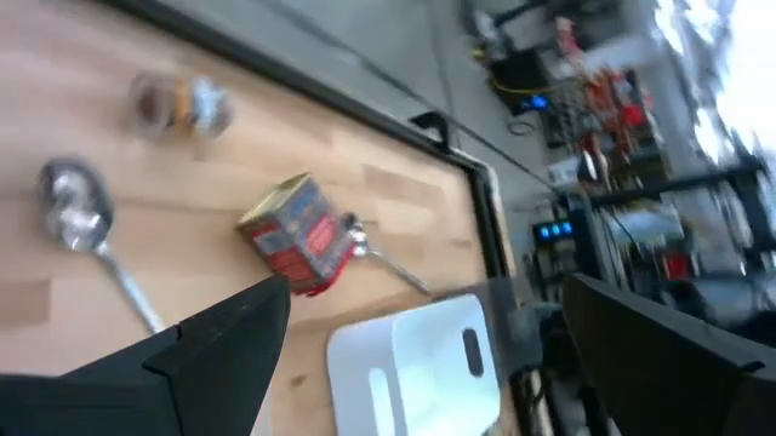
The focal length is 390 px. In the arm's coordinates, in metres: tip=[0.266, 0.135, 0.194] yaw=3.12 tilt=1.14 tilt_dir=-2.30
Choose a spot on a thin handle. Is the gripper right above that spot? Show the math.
Thin handle: at (133, 292)
Going straight down, the gripper lands at: (106, 341)
Error right in the image: about 0.007 m
Error up in the image: about 0.030 m
Image right, in the arm's axes = (cos(yaw), sin(yaw)) = (cos(3.12), sin(3.12)) = (-1.000, 0.022)
Image up, in the arm's axes = (-sin(yaw), cos(yaw)) = (-0.022, -1.000)
Move = error right * image right + error up * image up = 0.007 * (-1.000, 0.022) + 0.030 * (-0.022, -1.000) = (-0.008, -0.030) m
Target = tip + move = (0.266, 0.135) + (-0.008, -0.030) = (0.258, 0.105) m
Distance to move = sqrt((-0.008)^2 + (-0.030)^2) = 0.031 m
Lined up (within 0.02 m)? 0.031 >= 0.02, so no
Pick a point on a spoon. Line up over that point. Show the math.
Spoon: at (405, 276)
Going straight down, the gripper lands at: (106, 341)
Error right in the image: about 0.310 m
Error up in the image: about 0.109 m
Image right, in the arm's axes = (cos(yaw), sin(yaw)) = (cos(3.12), sin(3.12)) = (-1.000, 0.022)
Image up, in the arm's axes = (-sin(yaw), cos(yaw)) = (-0.022, -1.000)
Move = error right * image right + error up * image up = 0.310 * (-1.000, 0.022) + 0.109 * (-0.022, -1.000) = (-0.312, -0.102) m
Target = tip + move = (0.266, 0.135) + (-0.312, -0.102) = (-0.046, 0.033) m
Distance to move = sqrt((-0.312)^2 + (-0.102)^2) = 0.328 m
Lined up before moving (within 0.02 m)? 0.328 >= 0.02, so no
